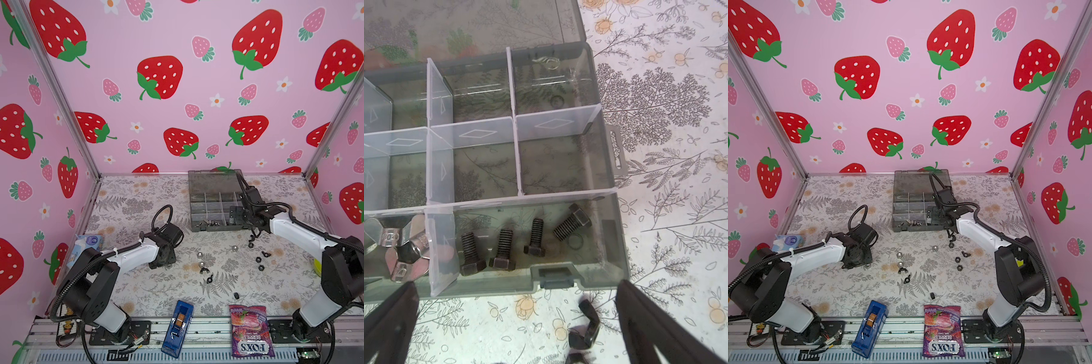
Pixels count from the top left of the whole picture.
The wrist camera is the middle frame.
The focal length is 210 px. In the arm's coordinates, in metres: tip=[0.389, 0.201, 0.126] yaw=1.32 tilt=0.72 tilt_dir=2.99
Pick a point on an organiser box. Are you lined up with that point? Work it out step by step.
Organiser box: pixel (500, 287)
Going straight down, the gripper lands at: (524, 261)
Error right in the picture ≈ -0.017 m
Error up in the picture ≈ -0.013 m
Picture right, in the arm's axes = (cos(yaw), sin(yaw)) = (cos(1.32), sin(1.32)) = (0.248, 0.969)
Picture up, in the arm's axes = (-sin(yaw), cos(yaw)) = (-0.969, 0.248)
Move = error right × picture right + error up × picture up = -0.017 × (0.248, 0.969) + (-0.013) × (-0.969, 0.248) = (0.008, -0.020) m
Target = tip + move = (0.389, 0.201) + (0.008, -0.020) = (0.397, 0.181) m
Length of the move = √(0.008² + (-0.020)²) = 0.022 m
Lined up (within 0.02 m)? 0.022 ≥ 0.02, so no
